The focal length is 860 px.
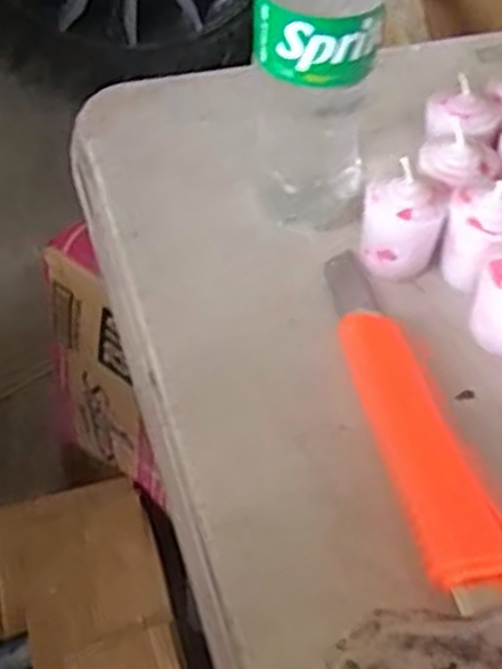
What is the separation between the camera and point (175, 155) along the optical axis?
0.46m

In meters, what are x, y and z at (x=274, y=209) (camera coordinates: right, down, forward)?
(0.012, -0.064, 0.432)

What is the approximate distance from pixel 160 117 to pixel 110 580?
0.60m

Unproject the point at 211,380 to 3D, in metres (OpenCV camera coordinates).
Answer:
(-0.016, 0.018, 0.381)

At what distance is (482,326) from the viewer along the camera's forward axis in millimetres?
376

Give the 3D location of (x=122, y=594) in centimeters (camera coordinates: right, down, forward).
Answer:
(-12.5, 25.9, 94.6)

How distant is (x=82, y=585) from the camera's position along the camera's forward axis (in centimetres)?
95.6

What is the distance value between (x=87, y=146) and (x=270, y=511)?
0.24 meters

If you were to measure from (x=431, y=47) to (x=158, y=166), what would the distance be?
0.717ft

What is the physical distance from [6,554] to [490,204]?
0.75 m

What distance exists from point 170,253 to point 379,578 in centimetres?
18.2

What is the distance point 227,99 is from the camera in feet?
1.63

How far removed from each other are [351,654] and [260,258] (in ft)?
0.61

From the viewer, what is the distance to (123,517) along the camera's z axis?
3.229 feet

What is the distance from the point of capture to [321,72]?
1.143 ft

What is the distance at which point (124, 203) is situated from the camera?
44.1 centimetres

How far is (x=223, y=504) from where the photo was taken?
0.35 meters

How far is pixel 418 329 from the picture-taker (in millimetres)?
381
